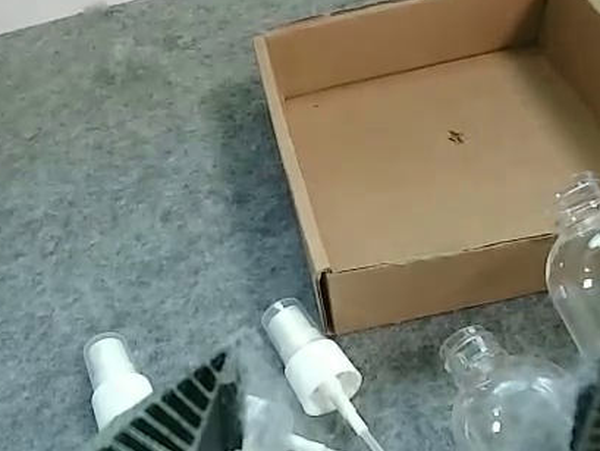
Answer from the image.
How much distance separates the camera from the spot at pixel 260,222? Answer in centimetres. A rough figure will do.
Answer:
30 centimetres.
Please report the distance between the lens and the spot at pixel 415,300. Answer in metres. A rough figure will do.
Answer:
0.24 metres.
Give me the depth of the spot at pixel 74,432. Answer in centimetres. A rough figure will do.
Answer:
24 centimetres.
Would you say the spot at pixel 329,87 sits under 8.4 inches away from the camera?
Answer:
Nope.
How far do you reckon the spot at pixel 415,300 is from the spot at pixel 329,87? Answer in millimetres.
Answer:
145 millimetres.
